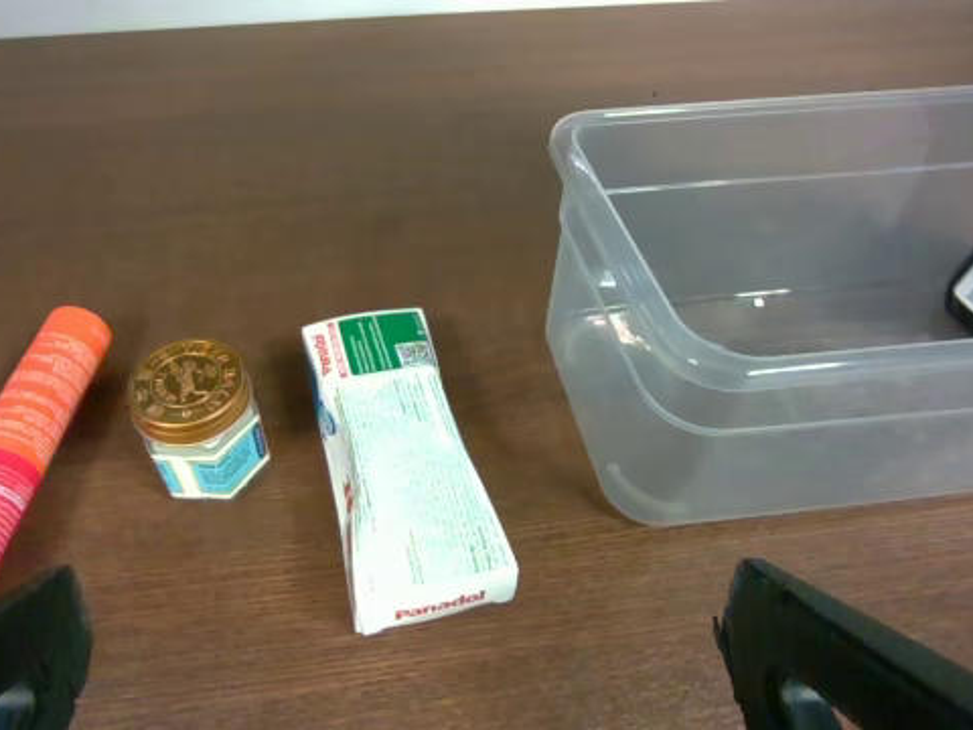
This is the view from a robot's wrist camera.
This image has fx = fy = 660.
Teleop here, how wide is the jar at (195, 414) so I can set the jaws in centimetres?
Answer: approximately 3.8 centimeters
In three-dimensional space, how far apart are the container at (785, 388) and the jar at (195, 414) in centimetres?
Answer: approximately 17.6 centimeters
Give me the depth of the jar at (195, 414). [centimetres]
Answer: approximately 21.5 centimeters
Please report the distance between the lens and the container at (785, 388). [centimetres]
Answer: approximately 17.7 centimeters
What would the jar at (195, 414) measure tip to tip in centimetres?
Answer: approximately 5.9 centimeters
